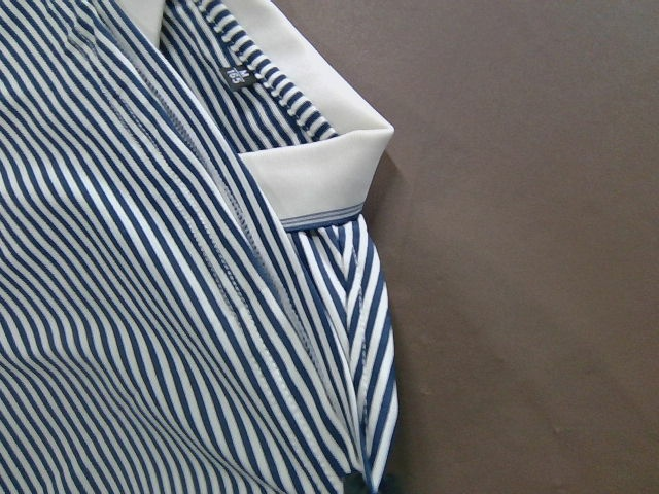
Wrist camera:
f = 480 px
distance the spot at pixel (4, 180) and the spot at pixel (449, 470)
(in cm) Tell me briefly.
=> About 25.0 centimetres, straight-line.
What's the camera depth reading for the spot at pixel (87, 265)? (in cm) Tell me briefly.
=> Estimated at 22.3 centimetres.
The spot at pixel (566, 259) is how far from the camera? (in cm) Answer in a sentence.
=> Its depth is about 20.9 centimetres.
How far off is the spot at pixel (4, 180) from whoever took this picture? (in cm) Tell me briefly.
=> 23.4 centimetres, roughly.
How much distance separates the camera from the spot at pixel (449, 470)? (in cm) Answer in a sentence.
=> It's roughly 20.7 centimetres from the lens.
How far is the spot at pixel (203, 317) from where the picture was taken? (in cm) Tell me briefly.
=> Looks like 20.1 centimetres.
